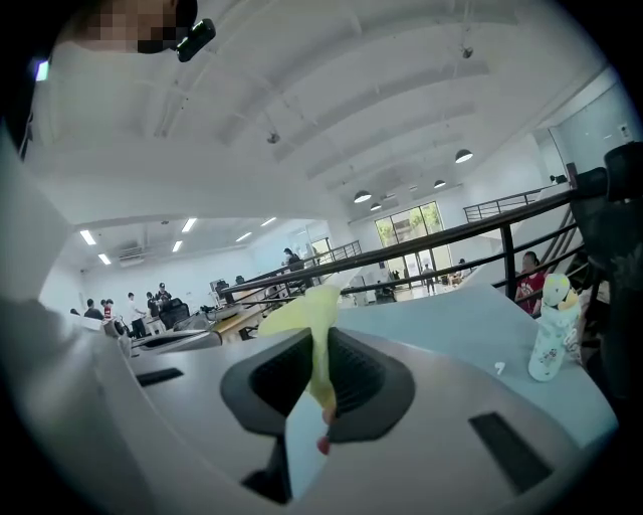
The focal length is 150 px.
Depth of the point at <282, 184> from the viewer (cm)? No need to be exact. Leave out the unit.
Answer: 409
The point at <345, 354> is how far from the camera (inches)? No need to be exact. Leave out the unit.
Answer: 3
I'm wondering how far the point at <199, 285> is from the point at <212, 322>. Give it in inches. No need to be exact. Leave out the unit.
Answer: 184
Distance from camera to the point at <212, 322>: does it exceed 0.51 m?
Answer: yep
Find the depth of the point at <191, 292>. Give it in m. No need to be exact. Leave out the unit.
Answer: 4.19
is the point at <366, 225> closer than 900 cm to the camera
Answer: yep
